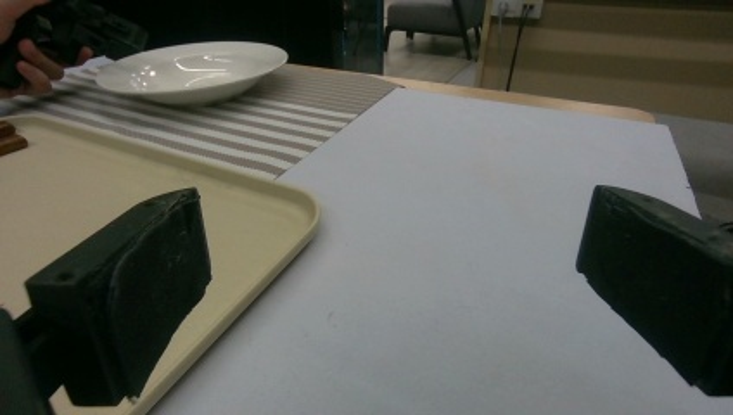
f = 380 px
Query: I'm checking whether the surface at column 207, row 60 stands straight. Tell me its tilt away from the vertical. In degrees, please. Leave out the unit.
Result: 52
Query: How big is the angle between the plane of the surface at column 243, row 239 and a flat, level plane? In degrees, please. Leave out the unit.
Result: 1
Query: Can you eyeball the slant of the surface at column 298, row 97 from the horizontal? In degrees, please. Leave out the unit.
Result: 1
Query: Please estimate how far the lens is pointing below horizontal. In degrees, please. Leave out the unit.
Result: 36
